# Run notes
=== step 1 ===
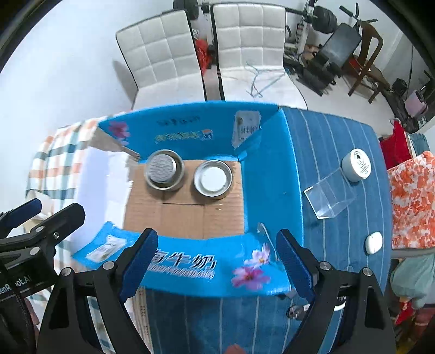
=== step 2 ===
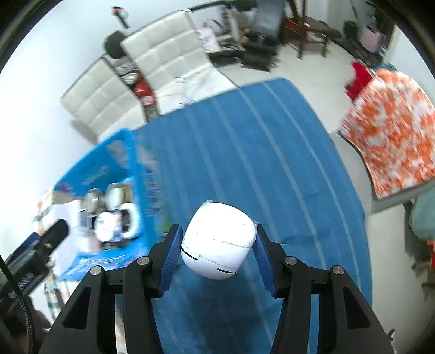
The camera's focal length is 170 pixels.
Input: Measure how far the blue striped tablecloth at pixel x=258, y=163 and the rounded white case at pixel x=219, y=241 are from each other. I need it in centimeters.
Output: 23.5 cm
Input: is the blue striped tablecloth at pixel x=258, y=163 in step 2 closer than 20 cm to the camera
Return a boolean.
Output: false
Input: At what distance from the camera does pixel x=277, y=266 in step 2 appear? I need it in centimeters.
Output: 7.2 cm
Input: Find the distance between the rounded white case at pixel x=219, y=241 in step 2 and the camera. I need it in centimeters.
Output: 9.6 cm
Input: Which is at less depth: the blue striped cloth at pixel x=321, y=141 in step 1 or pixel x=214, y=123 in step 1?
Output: pixel x=214, y=123 in step 1
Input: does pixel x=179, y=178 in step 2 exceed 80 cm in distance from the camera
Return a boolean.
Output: false
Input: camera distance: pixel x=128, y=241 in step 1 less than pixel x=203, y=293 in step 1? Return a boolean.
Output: false
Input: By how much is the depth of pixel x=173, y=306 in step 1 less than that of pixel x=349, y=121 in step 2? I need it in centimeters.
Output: 22.6 cm
